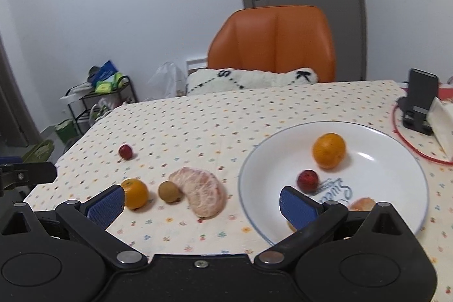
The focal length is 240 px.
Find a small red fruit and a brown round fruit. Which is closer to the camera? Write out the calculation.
Small red fruit: at (308, 179), depth ≈ 23.7 cm
Brown round fruit: at (169, 192), depth ≈ 27.9 cm
Comparison: 23.7 < 27.9
Closer to the camera: small red fruit
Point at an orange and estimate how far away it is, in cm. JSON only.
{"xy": [330, 147], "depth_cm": 24.8}
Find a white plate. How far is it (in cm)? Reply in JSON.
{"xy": [378, 169], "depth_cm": 22.6}
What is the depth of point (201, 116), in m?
0.471
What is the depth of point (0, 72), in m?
1.957
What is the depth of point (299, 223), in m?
0.100
